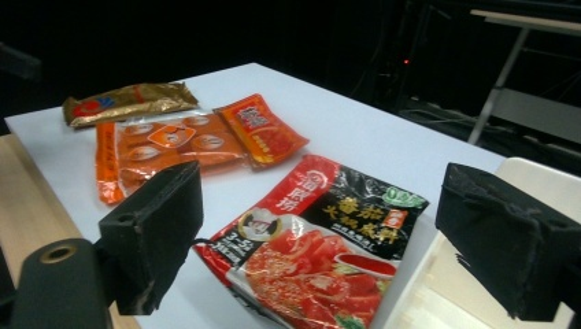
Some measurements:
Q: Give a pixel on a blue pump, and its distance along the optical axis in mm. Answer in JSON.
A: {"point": null, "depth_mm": null}
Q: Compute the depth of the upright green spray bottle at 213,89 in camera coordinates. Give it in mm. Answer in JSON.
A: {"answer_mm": null}
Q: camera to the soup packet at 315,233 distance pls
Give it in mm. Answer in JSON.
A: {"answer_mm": 270}
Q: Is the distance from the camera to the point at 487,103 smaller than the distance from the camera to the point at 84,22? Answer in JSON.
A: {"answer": false}
